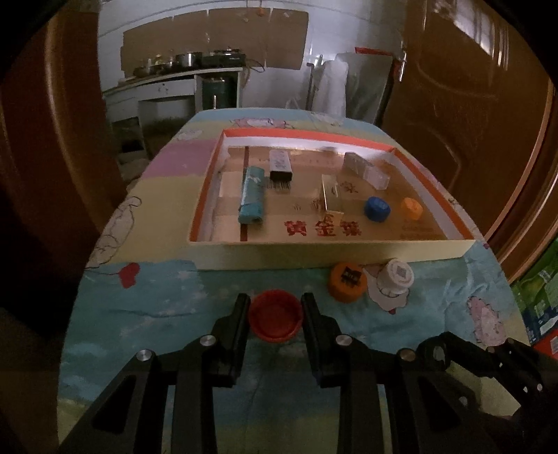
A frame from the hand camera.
As far as I can tell, the point at <122, 281> is 0.139 meters from the camera.
The point at <234, 74> lies at roughly 1.204 meters from the camera.
In camera coordinates, the point at <324, 408> has a depth of 0.100 meters.
The point at <143, 186> is at a depth of 0.223 meters.
The point at <174, 363> lies at roughly 0.068 meters from the camera.
